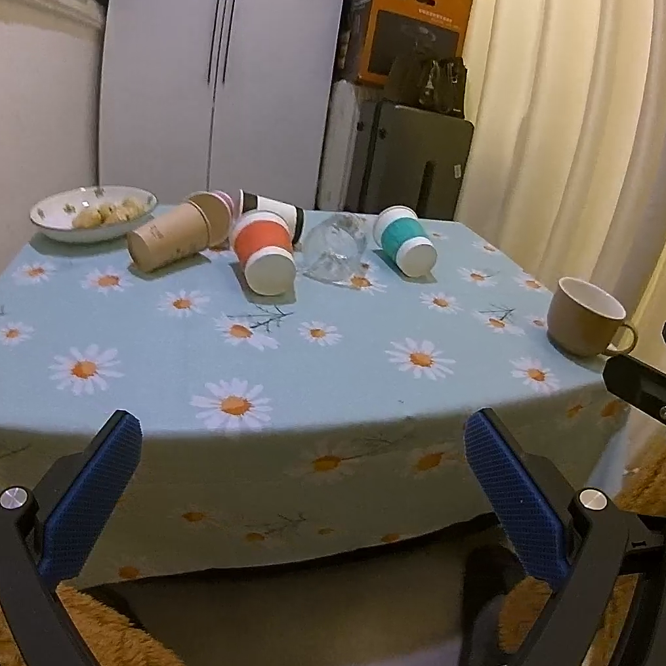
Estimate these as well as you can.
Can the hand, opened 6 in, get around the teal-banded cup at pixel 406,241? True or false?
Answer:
true
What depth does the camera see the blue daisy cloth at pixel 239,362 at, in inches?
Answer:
13.6 in
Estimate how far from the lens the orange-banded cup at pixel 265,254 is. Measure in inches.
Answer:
16.6 in
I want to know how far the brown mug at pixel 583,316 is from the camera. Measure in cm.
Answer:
38.6 cm
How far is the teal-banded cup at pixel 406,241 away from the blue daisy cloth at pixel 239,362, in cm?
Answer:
30.0 cm
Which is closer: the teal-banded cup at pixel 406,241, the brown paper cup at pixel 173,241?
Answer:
the brown paper cup
